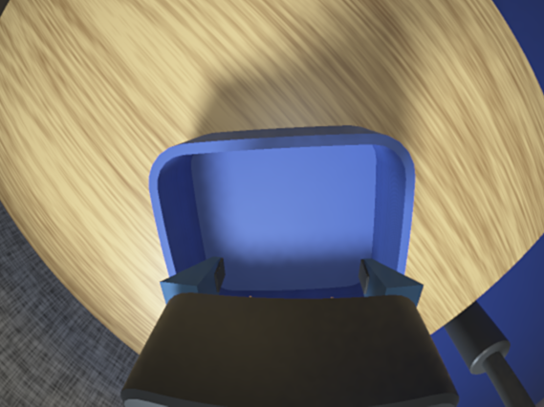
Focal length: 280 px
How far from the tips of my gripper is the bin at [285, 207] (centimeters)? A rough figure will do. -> 12
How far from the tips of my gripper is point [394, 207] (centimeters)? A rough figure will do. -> 11
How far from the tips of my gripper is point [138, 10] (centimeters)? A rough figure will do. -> 29
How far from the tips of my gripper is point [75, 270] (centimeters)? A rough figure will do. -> 36
